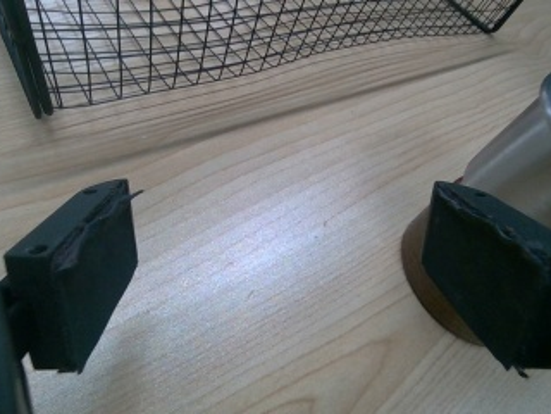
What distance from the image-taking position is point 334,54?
25.1cm

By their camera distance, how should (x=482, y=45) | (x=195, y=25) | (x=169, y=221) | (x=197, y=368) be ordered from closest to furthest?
(x=197, y=368) < (x=169, y=221) < (x=195, y=25) < (x=482, y=45)

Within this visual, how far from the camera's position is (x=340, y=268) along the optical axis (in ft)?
0.52

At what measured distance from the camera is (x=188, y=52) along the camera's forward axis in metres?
0.21

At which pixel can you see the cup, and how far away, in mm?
(546, 156), 105 mm

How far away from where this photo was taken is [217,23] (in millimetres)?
235

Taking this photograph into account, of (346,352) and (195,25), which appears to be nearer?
(346,352)

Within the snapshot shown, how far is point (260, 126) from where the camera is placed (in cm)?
19.4

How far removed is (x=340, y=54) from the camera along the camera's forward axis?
25.3 cm

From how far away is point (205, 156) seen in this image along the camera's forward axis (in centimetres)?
17.3

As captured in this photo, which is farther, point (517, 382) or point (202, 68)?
point (202, 68)

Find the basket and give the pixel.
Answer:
(236, 43)

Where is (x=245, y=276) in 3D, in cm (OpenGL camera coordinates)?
(-1.2, -2.7, -14.5)

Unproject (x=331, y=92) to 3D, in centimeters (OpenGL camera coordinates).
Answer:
(3.3, 6.9, -22.7)

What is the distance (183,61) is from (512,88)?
24.6 centimetres

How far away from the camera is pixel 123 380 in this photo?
0.374 ft

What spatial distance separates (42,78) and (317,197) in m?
0.12

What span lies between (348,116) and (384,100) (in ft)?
0.12

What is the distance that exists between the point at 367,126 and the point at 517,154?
4.26 inches
